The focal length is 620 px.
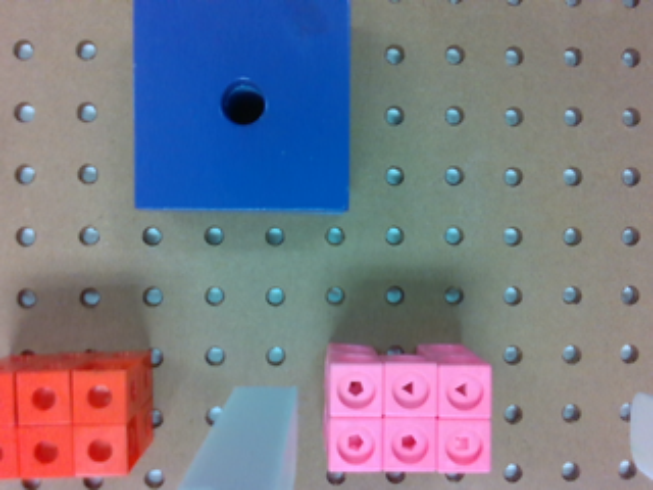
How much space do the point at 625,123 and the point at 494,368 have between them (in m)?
0.12

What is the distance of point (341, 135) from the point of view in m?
0.23

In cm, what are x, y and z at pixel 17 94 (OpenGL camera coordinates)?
(-12.7, 6.1, -25.8)

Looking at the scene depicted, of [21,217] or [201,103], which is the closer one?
[201,103]

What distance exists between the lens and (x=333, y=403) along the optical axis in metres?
0.23

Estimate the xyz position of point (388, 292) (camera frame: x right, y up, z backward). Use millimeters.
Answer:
(26, -21, -269)

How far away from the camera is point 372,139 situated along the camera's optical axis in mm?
265

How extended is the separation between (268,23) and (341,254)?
0.315 ft

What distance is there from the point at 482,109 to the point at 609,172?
2.40 inches

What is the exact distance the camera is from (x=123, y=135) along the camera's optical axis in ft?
0.85

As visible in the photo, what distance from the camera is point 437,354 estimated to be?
250mm

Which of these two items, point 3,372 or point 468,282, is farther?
point 468,282

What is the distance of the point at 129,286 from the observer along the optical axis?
0.26 metres

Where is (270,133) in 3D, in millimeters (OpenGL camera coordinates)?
(-21, 41, -233)

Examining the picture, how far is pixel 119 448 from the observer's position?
0.23 meters

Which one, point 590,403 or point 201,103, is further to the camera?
point 590,403

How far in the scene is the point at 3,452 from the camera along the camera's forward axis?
22.4cm

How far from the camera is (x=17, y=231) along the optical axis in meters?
0.26

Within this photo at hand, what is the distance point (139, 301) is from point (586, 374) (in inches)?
7.59

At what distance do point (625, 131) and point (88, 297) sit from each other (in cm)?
23.8

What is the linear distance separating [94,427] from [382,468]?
0.10m
